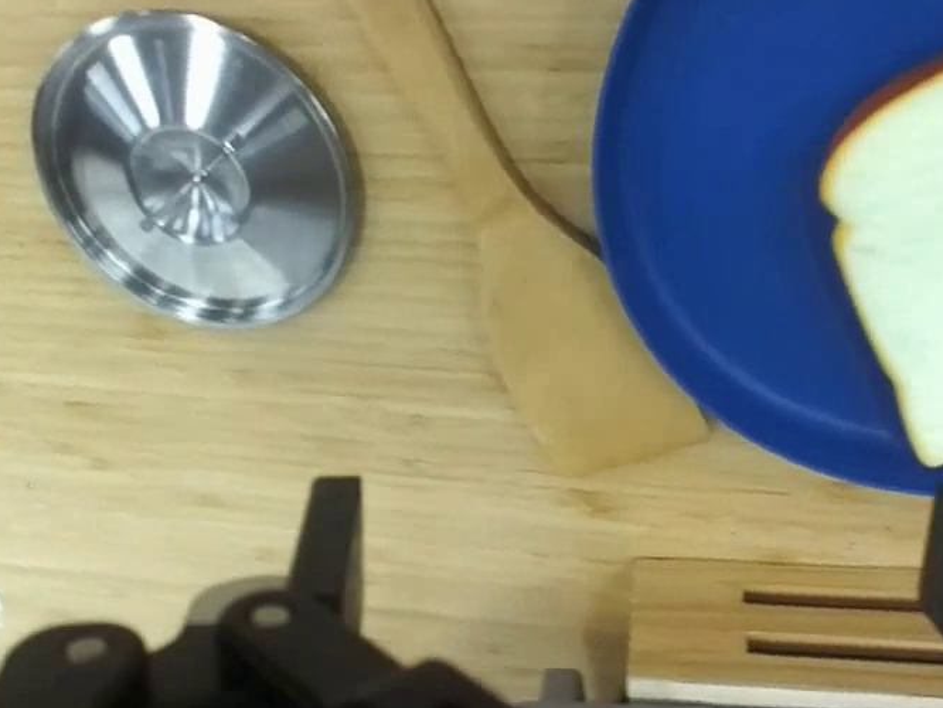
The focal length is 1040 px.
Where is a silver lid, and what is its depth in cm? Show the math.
Position in the image: (184, 135)
Endpoints: (49, 70), (341, 265)
Size in the image = √((341 - 49)² + (265 - 70)²) = 351 px
Actual size ≈ 11.9 cm
Depth = focal length × actual size / size in the image = 1040 × 11.9 / 351 = 35.3 cm
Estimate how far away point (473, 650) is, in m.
0.509
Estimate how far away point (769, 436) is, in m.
0.376
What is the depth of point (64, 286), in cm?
42.0
